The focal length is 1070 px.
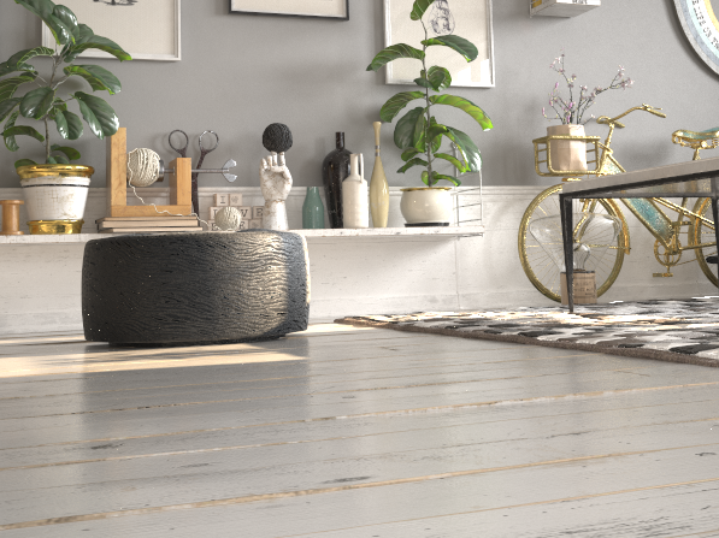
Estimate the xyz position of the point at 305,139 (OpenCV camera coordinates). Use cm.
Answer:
(-25, -60, 494)

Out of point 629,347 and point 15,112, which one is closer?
point 629,347

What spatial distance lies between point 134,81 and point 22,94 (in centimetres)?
47

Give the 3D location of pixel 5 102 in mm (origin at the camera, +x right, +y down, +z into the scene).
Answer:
(-1391, -656, 4233)

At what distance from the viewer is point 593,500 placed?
3.22 ft

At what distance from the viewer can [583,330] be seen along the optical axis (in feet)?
9.66

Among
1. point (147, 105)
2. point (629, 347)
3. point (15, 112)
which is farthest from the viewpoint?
point (147, 105)

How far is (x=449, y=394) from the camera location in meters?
1.79

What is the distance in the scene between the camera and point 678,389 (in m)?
1.75

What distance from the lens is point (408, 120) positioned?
483cm

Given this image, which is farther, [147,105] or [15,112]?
[147,105]

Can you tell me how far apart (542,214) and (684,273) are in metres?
0.90

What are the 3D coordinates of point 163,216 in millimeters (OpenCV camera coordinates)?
(-810, -223, 4469)

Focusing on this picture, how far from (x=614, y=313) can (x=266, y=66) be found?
6.65 feet

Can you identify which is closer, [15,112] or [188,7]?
[15,112]

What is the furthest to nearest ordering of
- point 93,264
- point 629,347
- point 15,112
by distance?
1. point 15,112
2. point 93,264
3. point 629,347

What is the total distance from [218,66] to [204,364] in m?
2.49

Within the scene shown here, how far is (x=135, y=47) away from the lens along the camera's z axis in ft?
15.3

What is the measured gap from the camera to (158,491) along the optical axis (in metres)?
1.09

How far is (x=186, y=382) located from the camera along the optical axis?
7.22ft

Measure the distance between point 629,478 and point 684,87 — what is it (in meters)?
4.96

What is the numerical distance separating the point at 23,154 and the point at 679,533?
13.5 feet

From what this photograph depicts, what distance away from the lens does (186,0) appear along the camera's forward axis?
15.6 ft
